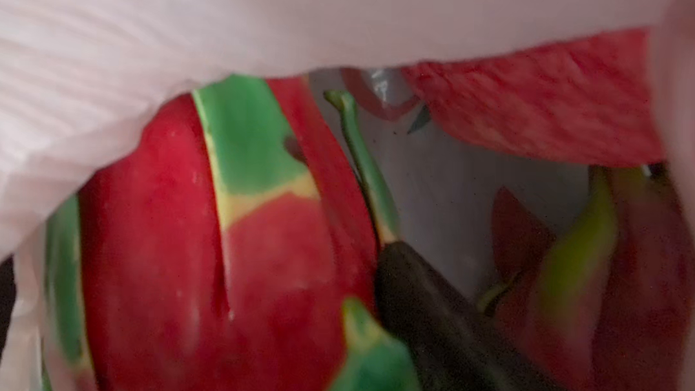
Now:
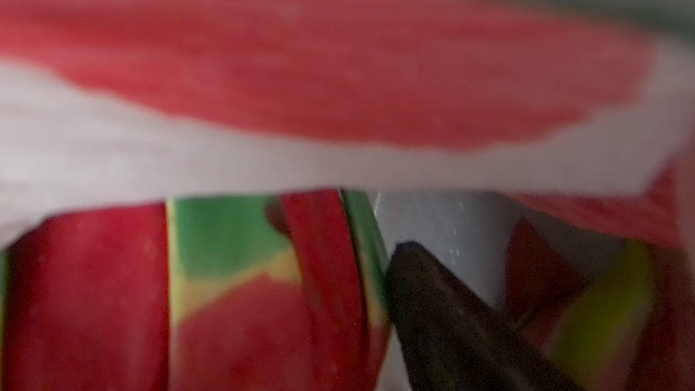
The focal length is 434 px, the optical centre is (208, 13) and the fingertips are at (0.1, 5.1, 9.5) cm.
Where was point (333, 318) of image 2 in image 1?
[348, 231]
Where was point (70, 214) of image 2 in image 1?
[125, 165]
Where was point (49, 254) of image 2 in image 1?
[112, 199]
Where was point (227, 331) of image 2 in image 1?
[266, 236]
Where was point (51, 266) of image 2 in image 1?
[116, 207]
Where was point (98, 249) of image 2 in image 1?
[154, 187]
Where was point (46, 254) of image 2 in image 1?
[110, 200]
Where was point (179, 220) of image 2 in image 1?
[217, 151]
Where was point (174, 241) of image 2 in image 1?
[216, 167]
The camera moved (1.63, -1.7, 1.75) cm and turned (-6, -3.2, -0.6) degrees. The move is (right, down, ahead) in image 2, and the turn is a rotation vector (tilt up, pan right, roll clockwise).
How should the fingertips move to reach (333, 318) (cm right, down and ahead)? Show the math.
Same point in image 1: (348, 231)
Lens distortion: small
With the camera's turn undone = (348, 231) rotated by (6, 3.2, 0.6) degrees = (366, 182)
Disparity in y = 182 - 318 = -136 px
Pixels from centre = 182 - 13 = 169 px
Depth = (focal length * move down - pixels from centre * move ahead) / disparity = (434 * (-1.7) - 169 * 1.75) / (-136) = (-737.8 - 295.75) / (-136) = -1033.55 / (-136) = 7.6 cm
Right of the camera ~ 2.2 cm
Down from the camera ~ 5.0 cm
Offset = (right, down, depth) - fingertips = (2.2, 5.0, 7.6) - (0.1, 5.1, 9.5) = (2.1, -0.1, -1.9) cm
Between the fingers? maybe
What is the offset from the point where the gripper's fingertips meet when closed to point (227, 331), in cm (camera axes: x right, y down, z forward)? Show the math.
Same point in image 1: (266, 236)
Lens distortion: small
With the camera's turn undone = (266, 236) rotated by (6, 3.2, 0.6) degrees = (286, 184)
Disparity in y = 184 - 331 = -147 px
Pixels from centre = 184 - 13 = 171 px
Depth = (focal length * move down - pixels from centre * move ahead) / disparity = (434 * (-1.7) - 171 * 1.75) / (-147) = (-737.8 - 299.25) / (-147) = -1037.05 / (-147) = 7.1 cm
Right of the camera ~ 0.3 cm
Down from the camera ~ 4.8 cm
Offset = (right, down, depth) - fingertips = (0.3, 4.8, 7.1) - (0.1, 5.1, 9.5) = (0.2, -0.3, -2.4) cm
Between the fingers? maybe
